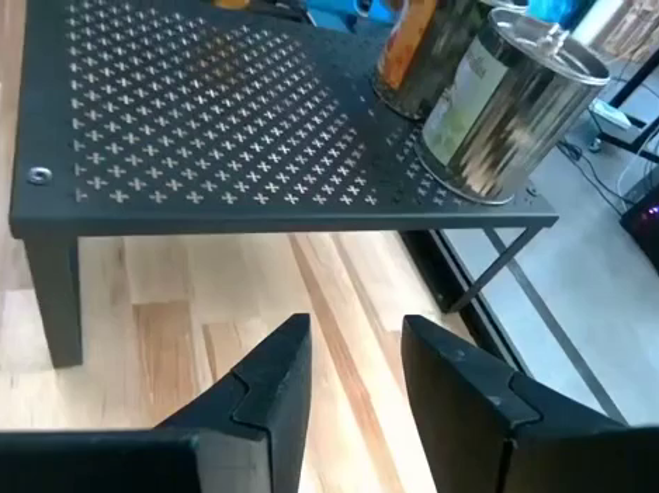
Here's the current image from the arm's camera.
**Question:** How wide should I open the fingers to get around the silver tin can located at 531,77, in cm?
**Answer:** 7.0 cm

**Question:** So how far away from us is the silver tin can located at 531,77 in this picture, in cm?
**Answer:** 23.4 cm

